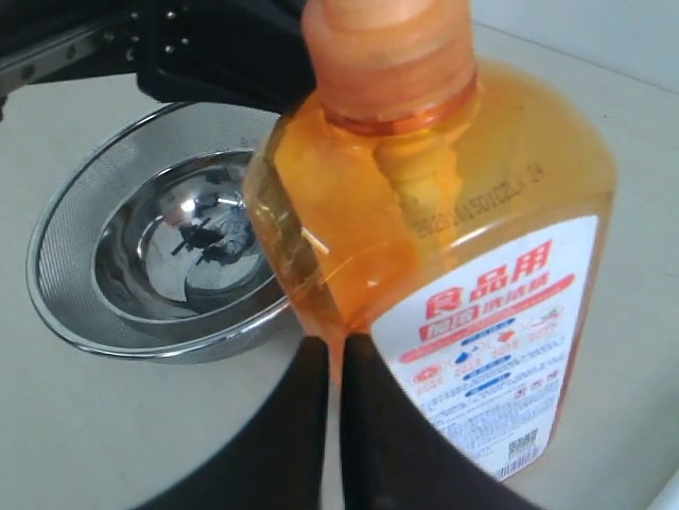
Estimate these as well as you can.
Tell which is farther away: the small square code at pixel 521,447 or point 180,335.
Point 180,335
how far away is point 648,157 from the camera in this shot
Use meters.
0.366 m
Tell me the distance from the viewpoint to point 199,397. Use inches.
12.5 in
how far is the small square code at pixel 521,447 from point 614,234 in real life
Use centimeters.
17.1 cm
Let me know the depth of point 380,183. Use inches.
4.5 in
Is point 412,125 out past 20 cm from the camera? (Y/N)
N
